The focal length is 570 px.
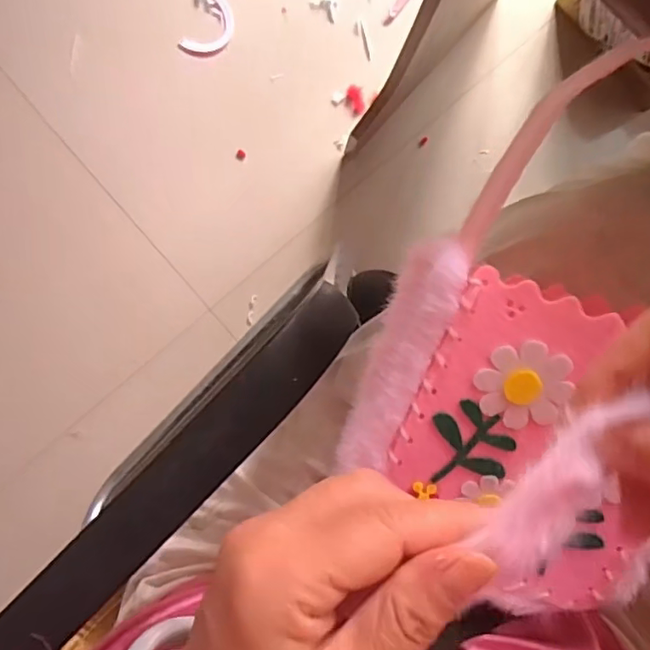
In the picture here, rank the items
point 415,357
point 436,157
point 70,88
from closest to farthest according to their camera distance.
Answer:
point 415,357
point 70,88
point 436,157

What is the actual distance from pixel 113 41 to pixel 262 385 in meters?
0.741

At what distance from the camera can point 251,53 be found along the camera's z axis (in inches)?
33.17

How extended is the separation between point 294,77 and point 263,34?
0.242 feet

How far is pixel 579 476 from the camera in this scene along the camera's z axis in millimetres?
164

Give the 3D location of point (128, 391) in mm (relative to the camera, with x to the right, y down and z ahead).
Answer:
(-306, 104, 886)

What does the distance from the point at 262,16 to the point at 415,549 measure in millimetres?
852

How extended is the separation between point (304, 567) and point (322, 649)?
1.02 inches

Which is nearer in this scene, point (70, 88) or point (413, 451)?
point (413, 451)

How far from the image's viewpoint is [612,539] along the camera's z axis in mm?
266

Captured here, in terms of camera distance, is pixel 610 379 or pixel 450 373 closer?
pixel 610 379

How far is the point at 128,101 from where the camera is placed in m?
0.835

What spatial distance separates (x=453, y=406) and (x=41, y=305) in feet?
3.573

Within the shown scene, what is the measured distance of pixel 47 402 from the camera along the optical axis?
1202mm

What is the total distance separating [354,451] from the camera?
0.266 meters

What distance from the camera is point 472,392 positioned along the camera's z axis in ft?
0.824

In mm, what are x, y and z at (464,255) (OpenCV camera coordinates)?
(57, -28, 236)

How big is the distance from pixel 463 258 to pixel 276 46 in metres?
0.727

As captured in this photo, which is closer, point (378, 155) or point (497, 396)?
point (497, 396)

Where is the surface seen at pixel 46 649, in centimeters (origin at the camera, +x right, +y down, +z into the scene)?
(-13.9, 16.2, 28.1)

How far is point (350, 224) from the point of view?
2.922 ft

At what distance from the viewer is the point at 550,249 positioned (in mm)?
269

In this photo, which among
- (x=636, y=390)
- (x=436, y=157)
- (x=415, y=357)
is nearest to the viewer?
(x=636, y=390)
